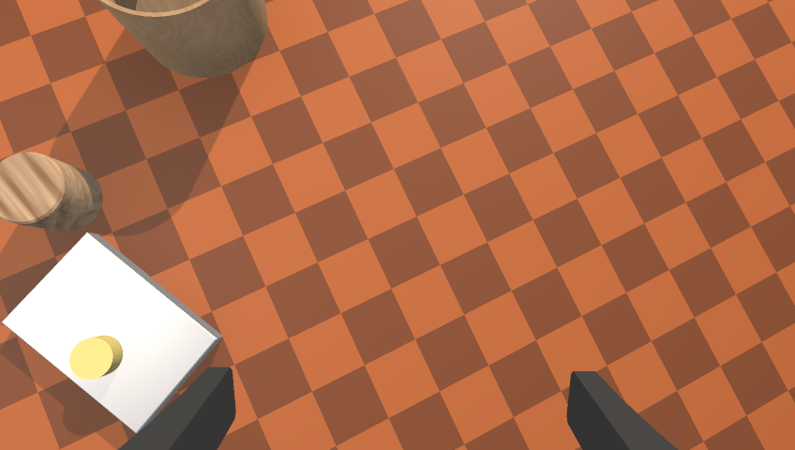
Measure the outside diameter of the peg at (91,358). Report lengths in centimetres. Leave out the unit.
1.7

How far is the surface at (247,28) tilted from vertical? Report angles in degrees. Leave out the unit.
1

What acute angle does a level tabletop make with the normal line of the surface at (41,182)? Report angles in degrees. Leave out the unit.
90

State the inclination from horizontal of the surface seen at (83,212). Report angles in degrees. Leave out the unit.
90

